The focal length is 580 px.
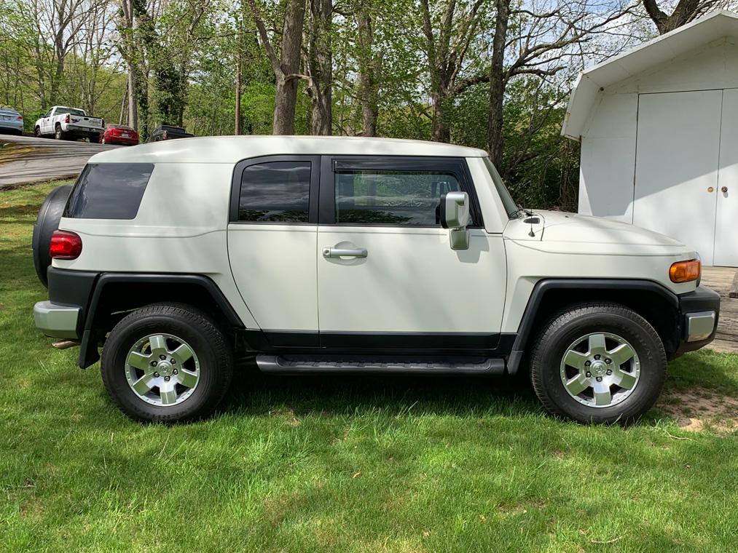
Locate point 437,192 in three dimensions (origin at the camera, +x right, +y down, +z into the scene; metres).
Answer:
(0.47, -0.58, 4.02)

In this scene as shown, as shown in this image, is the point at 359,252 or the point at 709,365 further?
the point at 709,365

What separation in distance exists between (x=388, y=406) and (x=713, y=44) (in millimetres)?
7494

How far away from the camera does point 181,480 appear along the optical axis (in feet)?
10.6

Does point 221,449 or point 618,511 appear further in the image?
point 221,449

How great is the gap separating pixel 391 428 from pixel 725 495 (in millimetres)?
1947

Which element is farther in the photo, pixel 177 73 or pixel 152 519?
pixel 177 73

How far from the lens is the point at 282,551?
2.66 m

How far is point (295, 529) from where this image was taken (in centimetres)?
281

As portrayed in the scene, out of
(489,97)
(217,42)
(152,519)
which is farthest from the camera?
(489,97)

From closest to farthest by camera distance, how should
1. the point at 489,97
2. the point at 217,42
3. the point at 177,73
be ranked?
the point at 217,42 → the point at 489,97 → the point at 177,73

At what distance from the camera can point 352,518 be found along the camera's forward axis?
2.92m

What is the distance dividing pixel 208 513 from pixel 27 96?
59822mm

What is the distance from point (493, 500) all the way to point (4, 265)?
29.9 feet

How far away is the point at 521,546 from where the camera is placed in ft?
8.86

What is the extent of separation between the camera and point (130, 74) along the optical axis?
35906 millimetres

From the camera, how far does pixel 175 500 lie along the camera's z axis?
9.99ft

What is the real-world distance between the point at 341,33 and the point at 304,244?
481 inches

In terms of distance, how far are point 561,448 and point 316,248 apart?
6.69 feet

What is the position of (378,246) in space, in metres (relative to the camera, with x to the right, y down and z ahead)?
(0.06, -0.20, 3.91)

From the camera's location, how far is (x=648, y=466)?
3.47 meters

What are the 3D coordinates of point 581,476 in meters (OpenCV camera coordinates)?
(1.21, 1.15, 3.34)

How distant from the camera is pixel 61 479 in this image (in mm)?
3254
